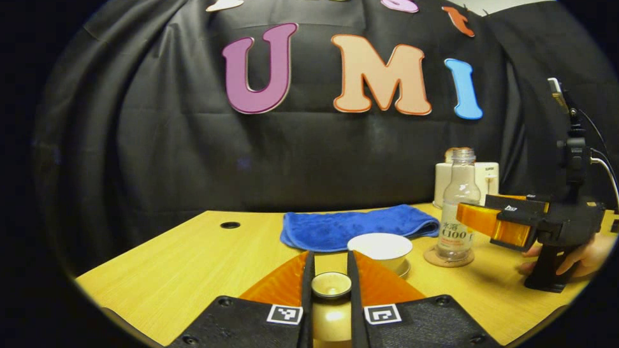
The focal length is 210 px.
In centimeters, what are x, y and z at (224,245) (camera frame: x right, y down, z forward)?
(-17.3, 16.1, 35.9)

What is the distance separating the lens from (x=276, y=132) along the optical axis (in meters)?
0.581

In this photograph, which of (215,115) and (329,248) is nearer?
(329,248)

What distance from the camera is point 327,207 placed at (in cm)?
62.0

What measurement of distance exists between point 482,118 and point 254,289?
0.925 m

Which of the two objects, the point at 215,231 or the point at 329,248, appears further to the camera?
the point at 215,231

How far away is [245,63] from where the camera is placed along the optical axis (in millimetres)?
543

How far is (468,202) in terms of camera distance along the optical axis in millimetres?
213

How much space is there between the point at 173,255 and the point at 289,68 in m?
0.553

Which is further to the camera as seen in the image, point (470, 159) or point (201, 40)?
point (201, 40)

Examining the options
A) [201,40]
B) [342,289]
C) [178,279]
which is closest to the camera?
[342,289]

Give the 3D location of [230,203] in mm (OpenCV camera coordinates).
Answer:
(-253, 106, 610)

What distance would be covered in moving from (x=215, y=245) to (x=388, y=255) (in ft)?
1.034

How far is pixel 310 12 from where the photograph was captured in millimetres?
535

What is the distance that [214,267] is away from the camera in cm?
26.5

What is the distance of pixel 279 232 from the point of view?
445mm

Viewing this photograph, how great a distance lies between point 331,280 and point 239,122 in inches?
22.67

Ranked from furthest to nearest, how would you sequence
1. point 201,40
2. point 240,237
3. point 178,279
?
1. point 201,40
2. point 240,237
3. point 178,279

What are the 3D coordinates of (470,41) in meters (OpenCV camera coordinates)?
(0.774, -0.748, 0.549)

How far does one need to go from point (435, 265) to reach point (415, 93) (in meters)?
0.597

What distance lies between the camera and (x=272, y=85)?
51.1 cm

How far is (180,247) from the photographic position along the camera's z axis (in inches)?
12.47

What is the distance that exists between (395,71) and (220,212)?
2.574 feet
